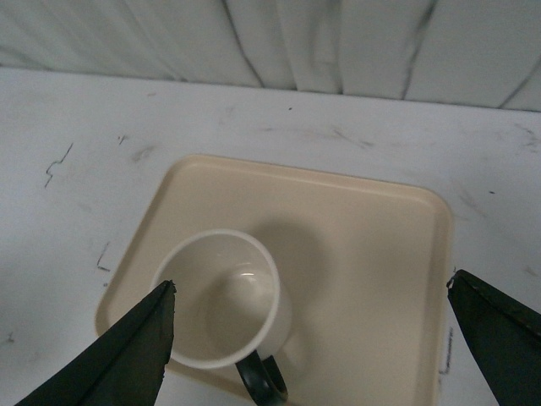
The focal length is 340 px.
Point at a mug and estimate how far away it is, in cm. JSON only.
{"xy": [232, 300], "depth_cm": 30.8}
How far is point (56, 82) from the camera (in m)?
0.55
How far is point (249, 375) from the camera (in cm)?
21.1
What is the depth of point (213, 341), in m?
0.29
